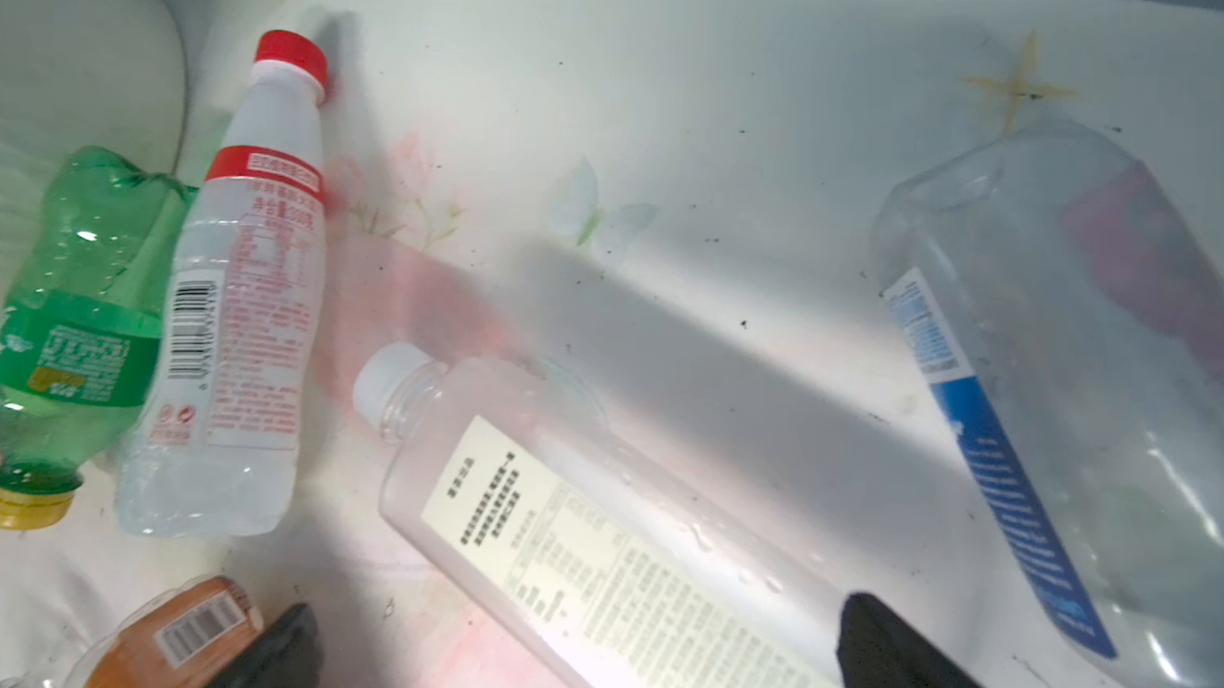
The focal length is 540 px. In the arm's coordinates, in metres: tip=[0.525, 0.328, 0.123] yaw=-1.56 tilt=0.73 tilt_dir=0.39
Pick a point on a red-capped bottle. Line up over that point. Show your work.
Red-capped bottle: pixel (261, 284)
Where the gripper would land: (624, 570)
Error right in the picture ≈ -0.145 m
Error up in the picture ≈ 0.086 m
Picture right, in the arm's axes = (cos(yaw), sin(yaw)) = (cos(-1.56), sin(-1.56)) = (0.011, -1.000)
Picture up, in the arm's axes = (-sin(yaw), cos(yaw)) = (1.000, 0.011)
Move = error right × picture right + error up × picture up = -0.145 × (0.011, -1.000) + 0.086 × (1.000, 0.011) = (0.084, 0.146) m
Goal = tip + move = (0.525, 0.328) + (0.084, 0.146) = (0.609, 0.474) m
Distance to move = √(0.084² + 0.146²) = 0.168 m
Lined up before moving (within 0.02 m)? 0.168 ≥ 0.02, so no
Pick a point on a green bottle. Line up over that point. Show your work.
Green bottle: pixel (73, 334)
Where the gripper would land: (624, 570)
Error right in the picture ≈ -0.232 m
Error up in the picture ≈ 0.071 m
Picture right, in the arm's axes = (cos(yaw), sin(yaw)) = (cos(-1.56), sin(-1.56)) = (0.011, -1.000)
Picture up, in the arm's axes = (-sin(yaw), cos(yaw)) = (1.000, 0.011)
Move = error right × picture right + error up × picture up = -0.232 × (0.011, -1.000) + 0.071 × (1.000, 0.011) = (0.068, 0.233) m
Goal = tip + move = (0.525, 0.328) + (0.068, 0.233) = (0.593, 0.561) m
Distance to move = √(0.068² + 0.233²) = 0.243 m
Lined up before moving (within 0.02 m)? 0.243 ≥ 0.02, so no
